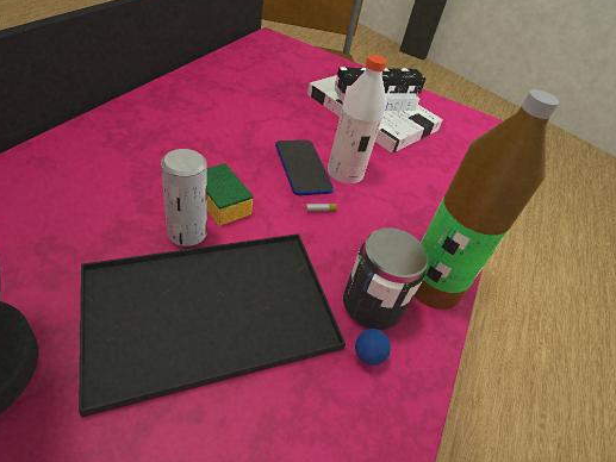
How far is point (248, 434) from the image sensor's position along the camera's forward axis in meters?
0.45

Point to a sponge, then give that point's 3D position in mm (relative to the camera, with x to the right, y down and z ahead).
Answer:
(226,195), at (-118, -52, 634)

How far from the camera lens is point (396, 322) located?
557mm

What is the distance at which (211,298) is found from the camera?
55.4 cm

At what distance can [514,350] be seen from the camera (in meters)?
1.43

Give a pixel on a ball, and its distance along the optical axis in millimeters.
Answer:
[373, 347], 499 millimeters

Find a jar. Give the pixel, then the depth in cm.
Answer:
(385, 278), 48.9 cm

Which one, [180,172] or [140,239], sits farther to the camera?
[140,239]

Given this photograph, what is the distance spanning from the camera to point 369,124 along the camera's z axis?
0.68 meters

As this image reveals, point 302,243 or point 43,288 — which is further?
point 302,243

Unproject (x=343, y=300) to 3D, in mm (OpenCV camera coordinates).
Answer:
(48, 93, 577)

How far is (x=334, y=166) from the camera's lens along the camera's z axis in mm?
756

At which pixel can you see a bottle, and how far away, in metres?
[485,200], 0.462 metres

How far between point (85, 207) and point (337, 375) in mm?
424

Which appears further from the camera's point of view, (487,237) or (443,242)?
(443,242)

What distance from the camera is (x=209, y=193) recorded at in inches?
24.89

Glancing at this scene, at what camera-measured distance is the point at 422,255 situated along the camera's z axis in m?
0.51

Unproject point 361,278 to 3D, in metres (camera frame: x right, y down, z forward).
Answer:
(0.065, 0.056, 0.514)

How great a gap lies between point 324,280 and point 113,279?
271mm

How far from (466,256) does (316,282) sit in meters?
0.20

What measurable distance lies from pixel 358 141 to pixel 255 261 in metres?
0.26
